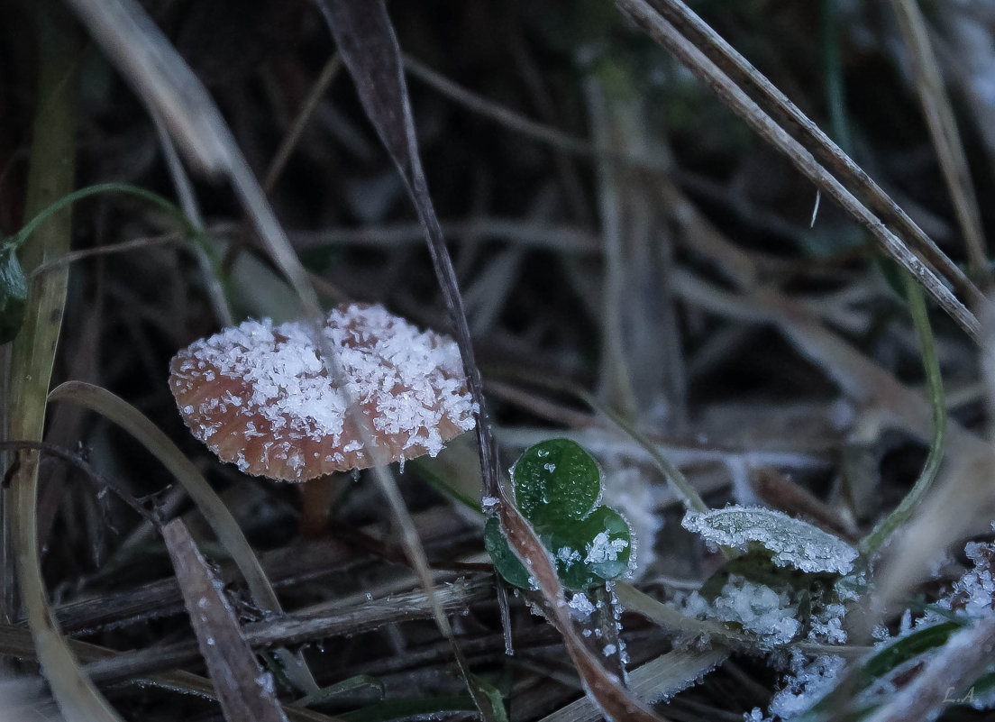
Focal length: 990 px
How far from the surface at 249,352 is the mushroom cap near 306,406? The distance is about 0.008 m.
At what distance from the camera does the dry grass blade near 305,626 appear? Estimated at 0.079 m.
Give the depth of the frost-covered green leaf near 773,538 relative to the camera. It's roughly 0.078 m from the lens.
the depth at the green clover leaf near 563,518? That's 0.080 m.
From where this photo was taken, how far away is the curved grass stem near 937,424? It's roughly 0.088 m from the lens.
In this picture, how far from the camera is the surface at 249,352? Around 0.084 m.
